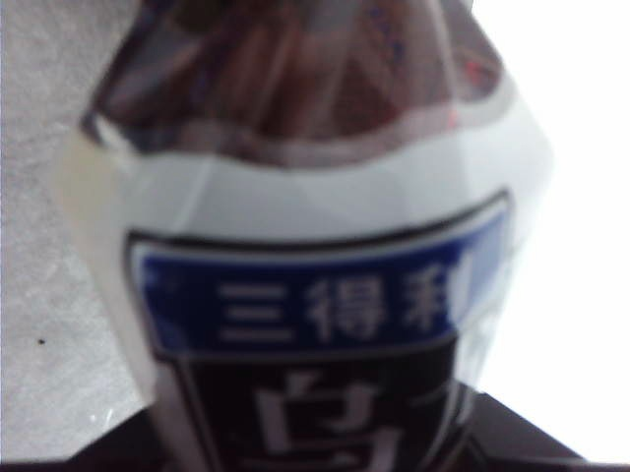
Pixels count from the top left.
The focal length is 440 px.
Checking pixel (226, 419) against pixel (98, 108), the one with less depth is pixel (226, 419).
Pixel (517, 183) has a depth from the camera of 227 millimetres.
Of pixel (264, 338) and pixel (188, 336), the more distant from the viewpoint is pixel (188, 336).
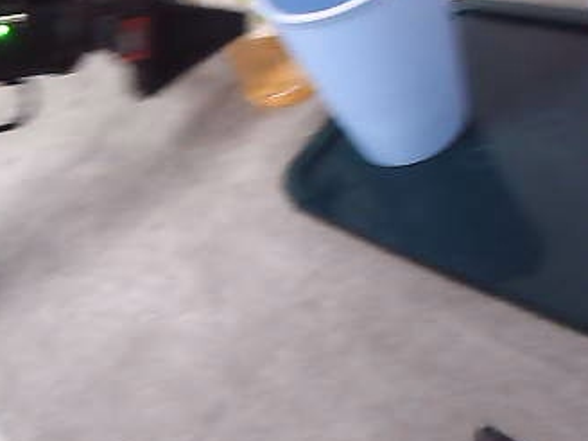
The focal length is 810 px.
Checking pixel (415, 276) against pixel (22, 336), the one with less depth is pixel (415, 276).
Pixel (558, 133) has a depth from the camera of 388 millimetres.
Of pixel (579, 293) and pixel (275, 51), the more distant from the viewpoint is pixel (275, 51).
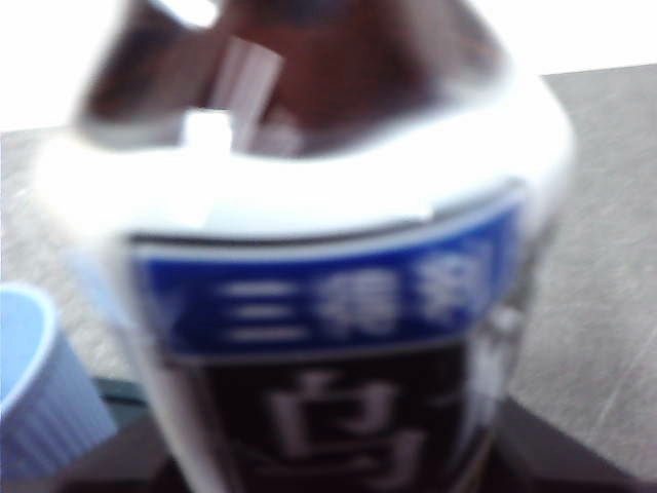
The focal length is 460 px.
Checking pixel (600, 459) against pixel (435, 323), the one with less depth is pixel (600, 459).
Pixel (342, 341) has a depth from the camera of 126 millimetres.
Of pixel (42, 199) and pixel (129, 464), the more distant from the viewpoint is pixel (42, 199).
